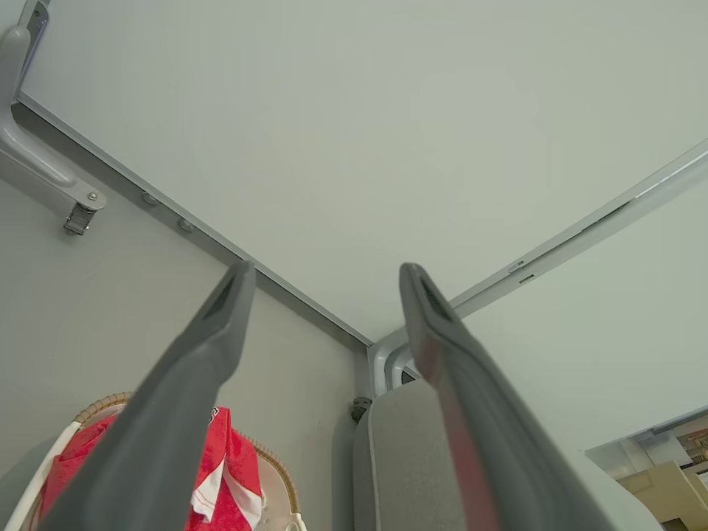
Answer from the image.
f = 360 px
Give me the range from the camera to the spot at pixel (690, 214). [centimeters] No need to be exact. 78 cm.
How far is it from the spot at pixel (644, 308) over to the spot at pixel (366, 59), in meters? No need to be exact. 0.91 m.
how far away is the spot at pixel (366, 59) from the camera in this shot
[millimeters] 558 mm.
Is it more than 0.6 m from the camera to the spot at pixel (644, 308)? Yes.
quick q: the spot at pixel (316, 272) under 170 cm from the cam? Yes.
